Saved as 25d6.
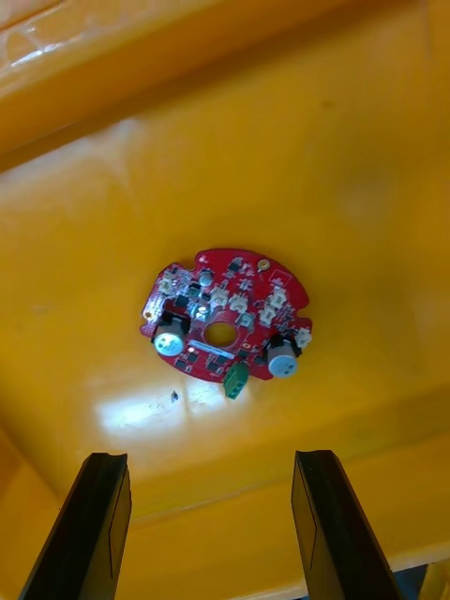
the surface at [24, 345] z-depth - 21.7 cm
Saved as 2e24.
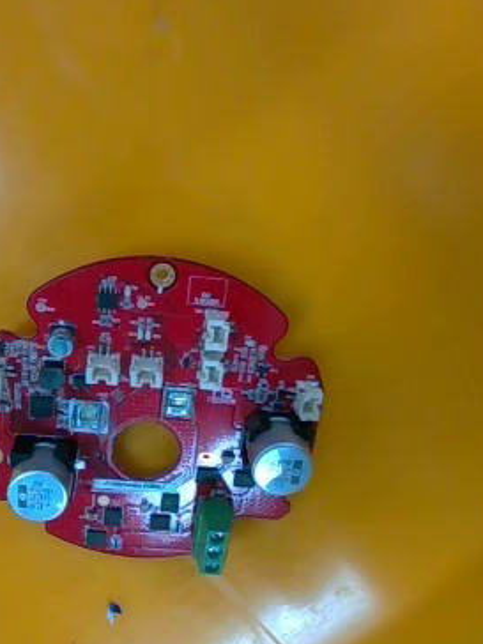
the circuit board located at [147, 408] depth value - 18.1 cm
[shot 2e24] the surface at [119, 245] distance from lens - 18.3 cm
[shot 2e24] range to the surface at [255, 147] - 18.2 cm
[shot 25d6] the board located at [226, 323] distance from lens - 21.0 cm
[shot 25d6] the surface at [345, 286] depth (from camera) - 20.8 cm
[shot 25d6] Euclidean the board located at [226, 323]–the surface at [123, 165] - 10.0 cm
